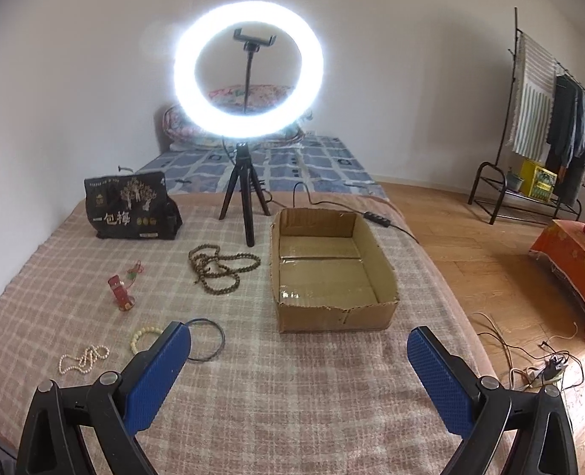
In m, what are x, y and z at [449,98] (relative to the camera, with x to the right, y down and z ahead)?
(1.150, -1.048, 1.484)

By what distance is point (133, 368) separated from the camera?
0.068 metres

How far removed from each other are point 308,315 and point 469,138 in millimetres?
2132

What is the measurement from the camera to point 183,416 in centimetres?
22.9

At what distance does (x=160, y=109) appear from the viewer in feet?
3.748

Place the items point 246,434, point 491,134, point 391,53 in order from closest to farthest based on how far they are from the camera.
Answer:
1. point 246,434
2. point 391,53
3. point 491,134

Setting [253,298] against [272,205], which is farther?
[272,205]

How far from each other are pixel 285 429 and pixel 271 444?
0.025m

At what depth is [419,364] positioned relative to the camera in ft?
0.291

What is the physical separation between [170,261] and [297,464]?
40.6 cm

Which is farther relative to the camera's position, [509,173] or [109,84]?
[509,173]

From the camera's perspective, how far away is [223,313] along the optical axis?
368mm

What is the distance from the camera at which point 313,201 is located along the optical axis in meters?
0.714

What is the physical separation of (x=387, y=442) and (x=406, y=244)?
42.7 cm

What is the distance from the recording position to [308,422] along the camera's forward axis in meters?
0.237

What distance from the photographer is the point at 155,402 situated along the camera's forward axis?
2.68 inches

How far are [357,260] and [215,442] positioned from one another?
38.8 centimetres

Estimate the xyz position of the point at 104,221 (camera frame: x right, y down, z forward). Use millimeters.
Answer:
(-439, -41, 498)

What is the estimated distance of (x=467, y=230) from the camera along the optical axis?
1341 mm

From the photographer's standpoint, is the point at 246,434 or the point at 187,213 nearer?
the point at 246,434

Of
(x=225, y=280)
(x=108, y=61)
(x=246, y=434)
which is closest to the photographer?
(x=246, y=434)

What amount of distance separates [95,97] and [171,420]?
965 millimetres

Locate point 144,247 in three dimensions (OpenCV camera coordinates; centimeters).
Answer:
(-31.6, 1.9, 49.7)
